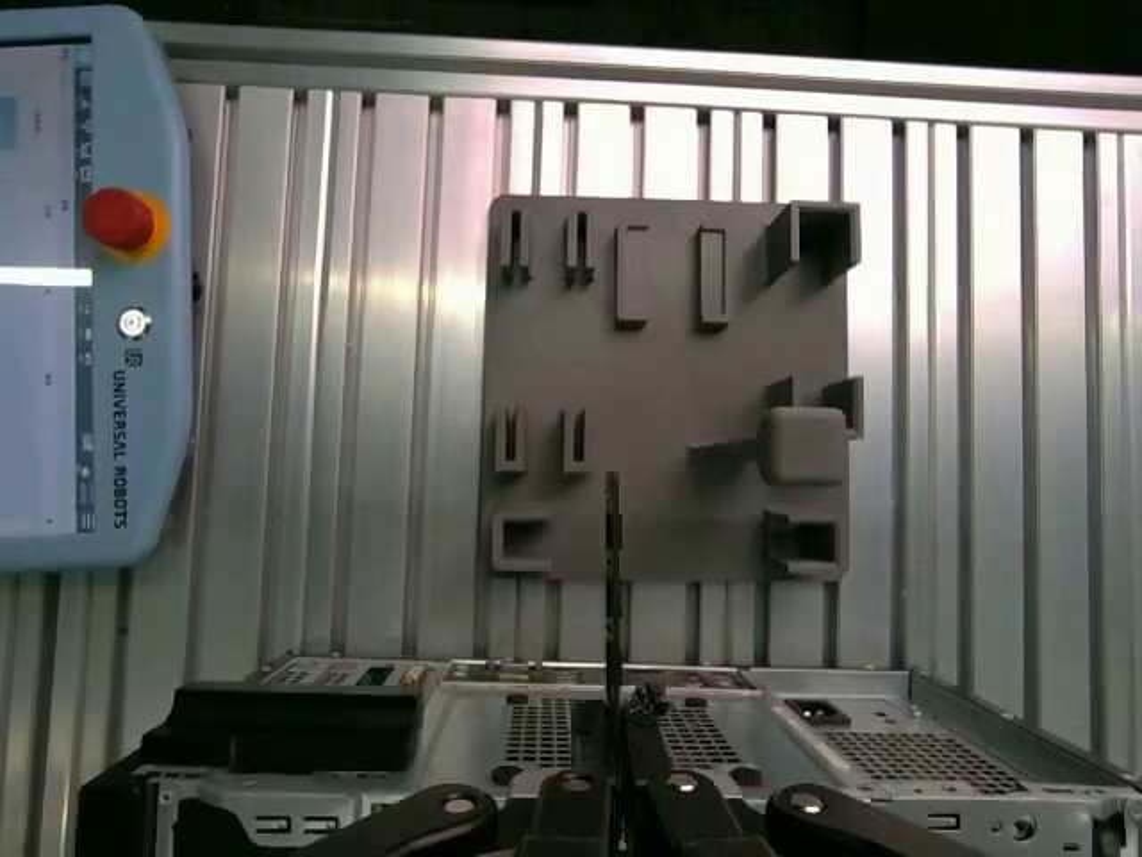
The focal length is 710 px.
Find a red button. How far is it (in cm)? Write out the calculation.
Position in the image: (116, 218)
Endpoints: (104, 244), (133, 195)
Size in the image = sqrt((133 - 104)^2 + (244 - 195)^2) = 57 px
True size: about 2.8 cm
Depth = focal length * true size / size in the image = 710 * 2.8 / 57 = 34.9 cm
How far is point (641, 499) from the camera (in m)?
0.396
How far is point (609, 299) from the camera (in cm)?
40.2
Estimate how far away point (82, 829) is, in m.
0.217
